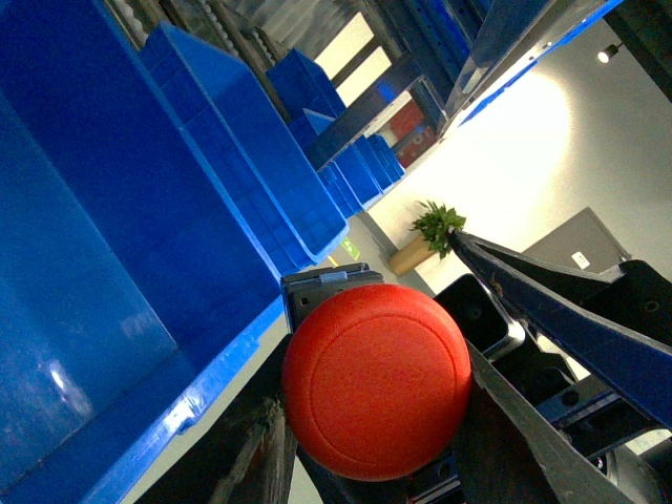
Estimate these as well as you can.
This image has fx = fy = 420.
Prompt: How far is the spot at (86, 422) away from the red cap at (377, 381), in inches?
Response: The distance is about 15.6 in.

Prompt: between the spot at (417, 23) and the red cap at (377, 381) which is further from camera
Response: It's the spot at (417, 23).

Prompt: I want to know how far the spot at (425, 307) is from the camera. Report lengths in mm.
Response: 80 mm or so.

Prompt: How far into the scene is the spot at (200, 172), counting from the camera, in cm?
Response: 46.4 cm from the camera.

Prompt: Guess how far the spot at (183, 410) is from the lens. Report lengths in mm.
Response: Somewhere near 272 mm.

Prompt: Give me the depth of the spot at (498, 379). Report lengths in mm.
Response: 82 mm or so.

